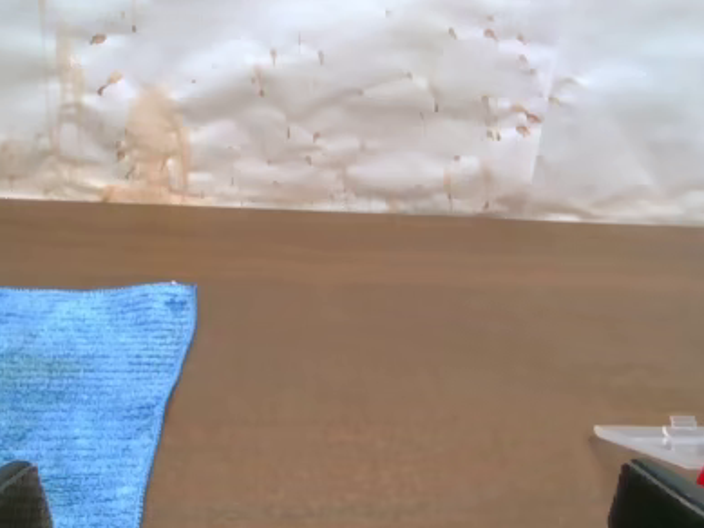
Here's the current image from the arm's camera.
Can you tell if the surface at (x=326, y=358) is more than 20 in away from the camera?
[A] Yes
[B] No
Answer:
[B] No
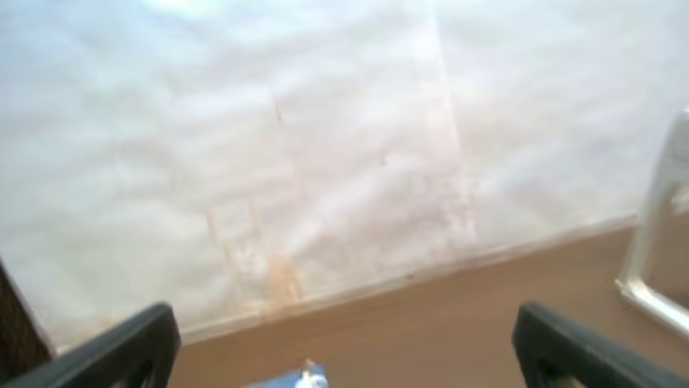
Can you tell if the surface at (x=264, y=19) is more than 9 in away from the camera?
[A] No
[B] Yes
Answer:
[B] Yes
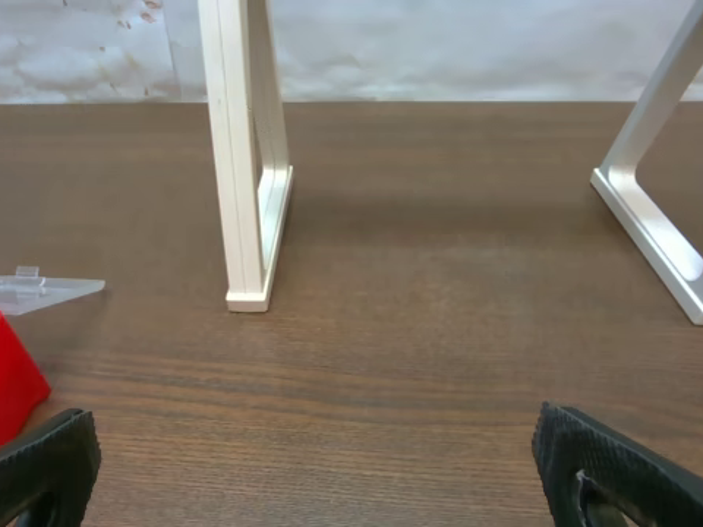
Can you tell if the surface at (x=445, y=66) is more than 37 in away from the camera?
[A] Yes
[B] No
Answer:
[B] No
